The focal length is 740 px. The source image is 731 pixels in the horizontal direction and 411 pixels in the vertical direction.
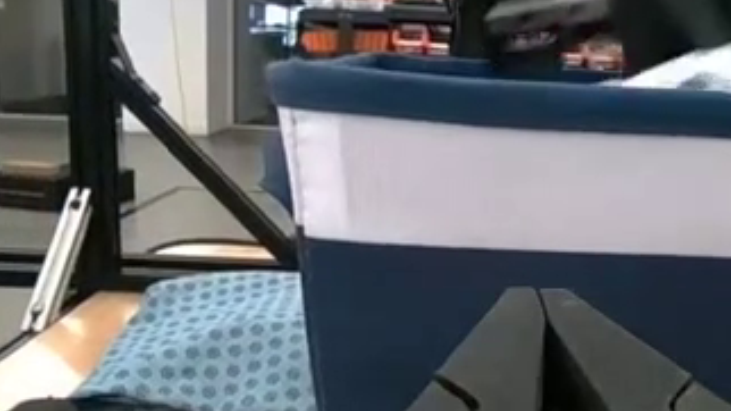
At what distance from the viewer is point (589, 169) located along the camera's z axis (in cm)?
15.4

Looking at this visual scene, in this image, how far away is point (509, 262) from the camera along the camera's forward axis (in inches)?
6.40

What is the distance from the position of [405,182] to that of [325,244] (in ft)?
0.078

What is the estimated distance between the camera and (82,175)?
2.503 ft

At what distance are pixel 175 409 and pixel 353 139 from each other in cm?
41.6

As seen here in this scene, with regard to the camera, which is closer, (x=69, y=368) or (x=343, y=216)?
(x=343, y=216)

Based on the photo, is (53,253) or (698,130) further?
(53,253)

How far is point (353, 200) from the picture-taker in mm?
165

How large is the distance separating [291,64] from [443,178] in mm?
42

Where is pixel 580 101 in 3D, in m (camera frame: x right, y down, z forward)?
(0.045, -0.022, 0.150)

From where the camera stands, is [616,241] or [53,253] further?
[53,253]

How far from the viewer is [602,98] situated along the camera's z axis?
14.9 cm

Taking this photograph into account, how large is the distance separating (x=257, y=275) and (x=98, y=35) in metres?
0.283

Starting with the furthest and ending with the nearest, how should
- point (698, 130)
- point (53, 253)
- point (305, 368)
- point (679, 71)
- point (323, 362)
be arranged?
point (53, 253) > point (305, 368) > point (679, 71) > point (323, 362) > point (698, 130)

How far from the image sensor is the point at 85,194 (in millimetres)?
756

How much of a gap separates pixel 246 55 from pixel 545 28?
16.431 feet

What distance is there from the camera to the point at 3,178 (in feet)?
12.298

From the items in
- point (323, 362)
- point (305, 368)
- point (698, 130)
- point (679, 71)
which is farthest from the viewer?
point (305, 368)

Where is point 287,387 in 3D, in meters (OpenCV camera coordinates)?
(-0.051, 0.123, 0.512)

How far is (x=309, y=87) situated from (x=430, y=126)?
0.091 feet

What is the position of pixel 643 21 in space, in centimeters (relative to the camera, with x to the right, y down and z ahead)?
(9.9, -6.5, 24.8)

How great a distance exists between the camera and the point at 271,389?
0.511 m

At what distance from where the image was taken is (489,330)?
0.087m
